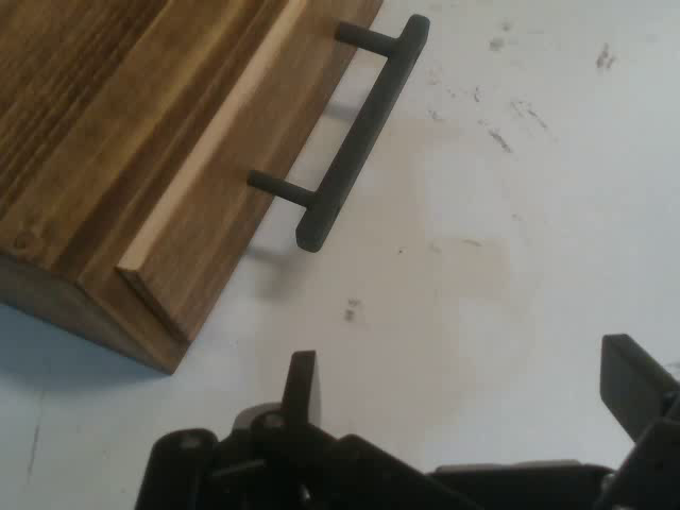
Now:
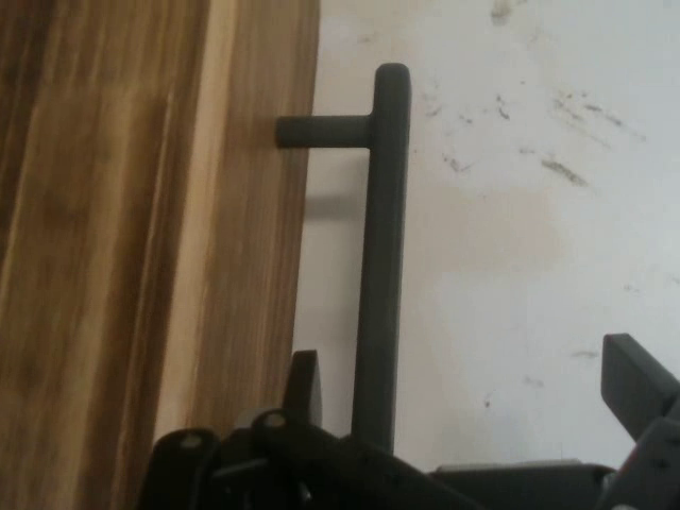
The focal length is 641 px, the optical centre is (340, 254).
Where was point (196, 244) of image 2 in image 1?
[279, 33]
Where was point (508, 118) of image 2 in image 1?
[478, 101]
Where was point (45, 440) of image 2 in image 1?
[166, 73]
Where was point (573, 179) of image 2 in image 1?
[505, 147]
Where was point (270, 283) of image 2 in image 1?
[296, 114]
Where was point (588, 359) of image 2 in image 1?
[473, 246]
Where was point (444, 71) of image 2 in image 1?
[449, 63]
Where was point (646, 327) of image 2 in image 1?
[516, 240]
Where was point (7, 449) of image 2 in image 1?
[144, 69]
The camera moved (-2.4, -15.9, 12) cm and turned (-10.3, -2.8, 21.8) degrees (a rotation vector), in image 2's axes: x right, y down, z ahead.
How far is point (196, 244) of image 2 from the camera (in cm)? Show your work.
In image 1: (279, 33)
Lens distortion: small
Corrected for the turn = (279, 33) rotated by (10.3, 2.8, -21.8) degrees = (200, -64)
Shift in y = -64 − 244 = -308 px
Pixels from centre = -64 − 254 = -318 px
Depth = (focal length × move down − pixels from centre × move ahead) ÷ shift = (641 × (-15.9) − (-318) × 12) ÷ (-308) = (-10191.9 − (-3816)) ÷ (-308) = -6375.9 ÷ (-308) = 20.7 cm
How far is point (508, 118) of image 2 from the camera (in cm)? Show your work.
In image 1: (478, 101)
Lens distortion: small
Corrected for the turn = (478, 101) rotated by (10.3, 2.8, -21.8) degrees = (426, -78)
Shift in y = -78 − 118 = -196 px
Pixels from centre = -78 − 254 = -332 px
Depth = (focal length × move down − pixels from centre × move ahead) ÷ shift = (641 × (-15.9) − (-332) × 12) ÷ (-196) = (-10191.9 − (-3984)) ÷ (-196) = -6207.9 ÷ (-196) = 31.7 cm
